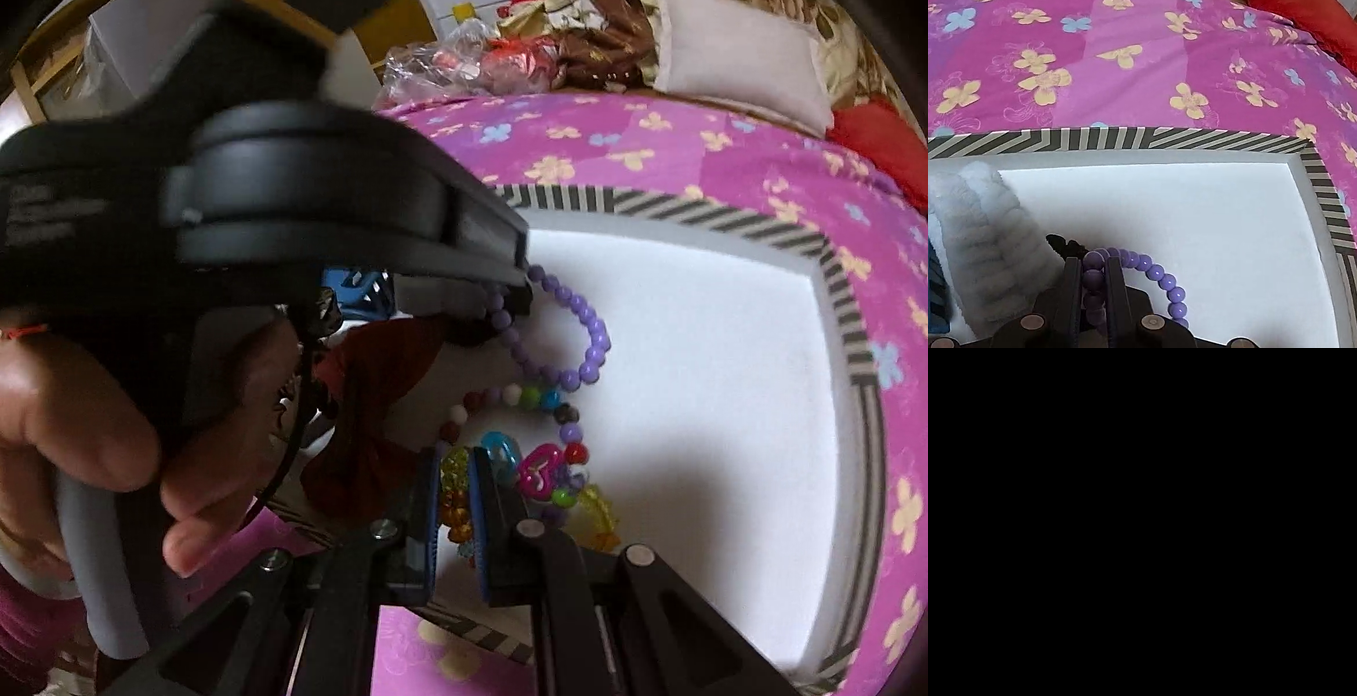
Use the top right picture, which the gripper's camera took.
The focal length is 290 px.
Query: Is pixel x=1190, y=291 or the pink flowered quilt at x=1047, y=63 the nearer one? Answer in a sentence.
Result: Weighing pixel x=1190, y=291 against the pink flowered quilt at x=1047, y=63 for camera distance, the nearer is pixel x=1190, y=291.
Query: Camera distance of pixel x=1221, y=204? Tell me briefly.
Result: In camera coordinates, pixel x=1221, y=204 has a depth of 20.0 cm.
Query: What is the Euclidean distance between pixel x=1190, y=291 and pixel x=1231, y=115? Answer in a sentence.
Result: Pixel x=1231, y=115 lies at a distance from pixel x=1190, y=291 of about 17.0 cm.
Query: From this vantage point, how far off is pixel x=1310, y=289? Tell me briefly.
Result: Measured from the camera, pixel x=1310, y=289 is 18.5 cm away.
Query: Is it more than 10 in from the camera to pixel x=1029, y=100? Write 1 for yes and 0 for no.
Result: 0
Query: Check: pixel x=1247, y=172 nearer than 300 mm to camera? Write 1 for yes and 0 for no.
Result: 1
